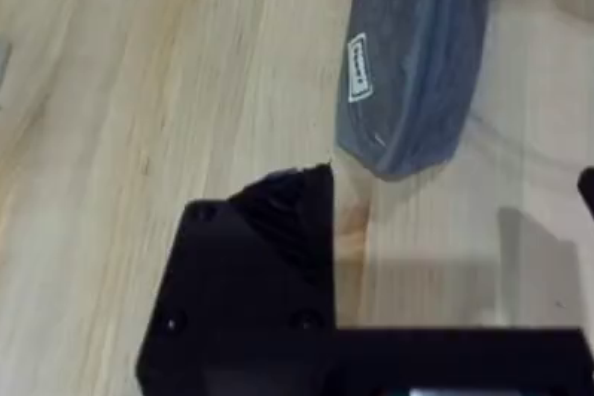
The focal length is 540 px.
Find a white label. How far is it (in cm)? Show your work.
Position in the image: (361, 85)
Opposite edges: (359, 35), (361, 100)
Apparent span = √((361 − 359)² + (100 − 35)²) = 65 px
Real span ≈ 3.8 cm
Depth = focal length × real span ÷ apparent span = 540 × 3.8 ÷ 65 = 31.6 cm
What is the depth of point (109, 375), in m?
0.314
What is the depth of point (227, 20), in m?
0.379
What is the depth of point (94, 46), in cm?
38.0
